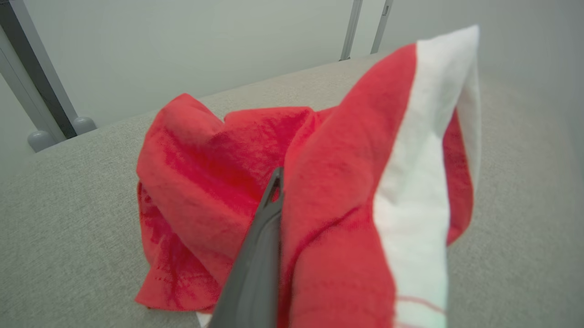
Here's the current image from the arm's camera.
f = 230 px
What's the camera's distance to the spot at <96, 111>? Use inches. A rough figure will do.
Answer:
Somewhere near 19 in.
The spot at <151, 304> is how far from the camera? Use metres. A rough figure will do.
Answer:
The spot at <151, 304> sits about 0.12 m away.
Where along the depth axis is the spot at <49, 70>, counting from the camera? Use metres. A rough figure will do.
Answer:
Maybe 0.40 m.
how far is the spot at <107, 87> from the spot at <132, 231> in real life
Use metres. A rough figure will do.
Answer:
0.49 m or so.
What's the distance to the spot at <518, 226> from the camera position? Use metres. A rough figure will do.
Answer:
0.18 m or so.
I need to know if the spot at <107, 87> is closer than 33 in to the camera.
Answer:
Yes
